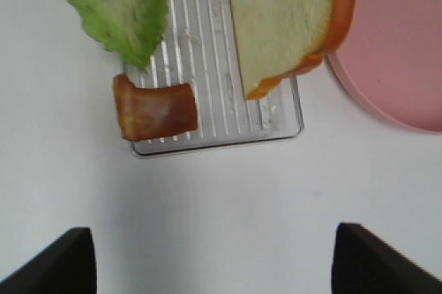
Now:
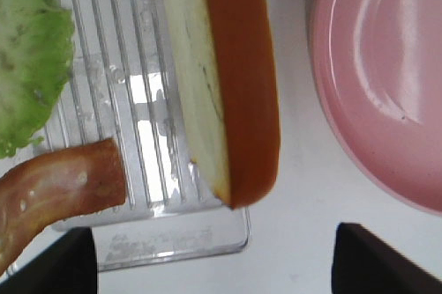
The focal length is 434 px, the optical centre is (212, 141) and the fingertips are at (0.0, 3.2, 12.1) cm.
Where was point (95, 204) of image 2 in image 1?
[175, 130]
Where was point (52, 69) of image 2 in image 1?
[155, 31]
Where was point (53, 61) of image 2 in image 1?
[156, 26]
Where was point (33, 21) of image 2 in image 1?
out of view
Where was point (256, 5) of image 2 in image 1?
out of view
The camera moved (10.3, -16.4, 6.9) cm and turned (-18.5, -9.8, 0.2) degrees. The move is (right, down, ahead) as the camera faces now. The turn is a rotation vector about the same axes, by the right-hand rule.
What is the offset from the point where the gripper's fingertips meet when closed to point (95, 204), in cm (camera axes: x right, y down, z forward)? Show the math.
Same point in image 1: (175, 130)
Lens distortion: small
Corrected for the turn = (175, 130) rotated by (18.5, 9.8, -0.2) degrees = (250, -17)
Parallax in y = -17 - 204 = -221 px
Pixels from centre = -17 - 141 = -158 px
Depth = (focal length × move down - pixels from centre × move ahead) / parallax = (434 × (-16.4) - (-158) × 6.9) / (-221) = (-7117.6 - (-1090.2)) / (-221) = -6027.4 / (-221) = 27.3 cm
Right of the camera = (x - centre x) × depth / focal length = (95 - 212) × 27.3 / 434 = -7.4 cm
Down from the camera = (y - centre y) × depth / focal length = (204 - 141) × 27.3 / 434 = 4.0 cm
From the fingertips = (right, down, depth) - fingertips = (-7.4, 4.0, 27.3) - (0.0, 3.2, 12.1) = (-7.4, 0.8, 15.2) cm
Would the fingertips close on that exact spot? no
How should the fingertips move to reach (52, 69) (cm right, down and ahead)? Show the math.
Same point in image 1: (155, 31)
Lens distortion: small
Corrected for the turn = (155, 31) rotated by (18.5, 9.8, -0.2) degrees = (227, -136)
Parallax in y = -136 - 69 = -205 px
Pixels from centre = -136 - 141 = -277 px
Depth = (focal length × move down - pixels from centre × move ahead) / parallax = (434 × (-16.4) - (-277) × 6.9) / (-205) = (-7117.6 - (-1911.3)) / (-205) = -5206.3 / (-205) = 25.4 cm
Right of the camera = (x - centre x) × depth / focal length = (52 - 212) × 25.4 / 434 = -9.4 cm
Down from the camera = (y - centre y) × depth / focal length = (69 - 141) × 25.4 / 434 = -4.2 cm
From the fingertips = (right, down, depth) - fingertips = (-9.4, -4.2, 25.4) - (0.0, 3.2, 12.1) = (-9.4, -7.4, 13.3) cm
Would the fingertips close on that exact spot? no
